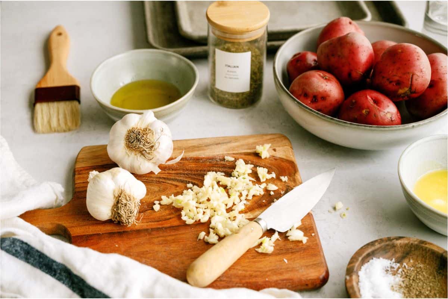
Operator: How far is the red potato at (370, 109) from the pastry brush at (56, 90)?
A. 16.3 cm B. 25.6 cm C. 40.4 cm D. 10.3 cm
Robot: C. 40.4 cm
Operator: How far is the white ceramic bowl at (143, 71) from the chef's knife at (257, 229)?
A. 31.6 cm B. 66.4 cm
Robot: A. 31.6 cm
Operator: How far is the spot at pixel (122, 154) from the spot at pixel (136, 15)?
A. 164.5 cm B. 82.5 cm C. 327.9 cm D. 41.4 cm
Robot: D. 41.4 cm
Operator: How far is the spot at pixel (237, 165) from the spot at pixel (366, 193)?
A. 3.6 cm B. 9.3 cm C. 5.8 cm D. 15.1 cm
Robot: D. 15.1 cm
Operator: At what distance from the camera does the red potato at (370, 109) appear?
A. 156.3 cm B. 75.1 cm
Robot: B. 75.1 cm
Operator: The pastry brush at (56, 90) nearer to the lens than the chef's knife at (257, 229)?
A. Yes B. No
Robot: B. No
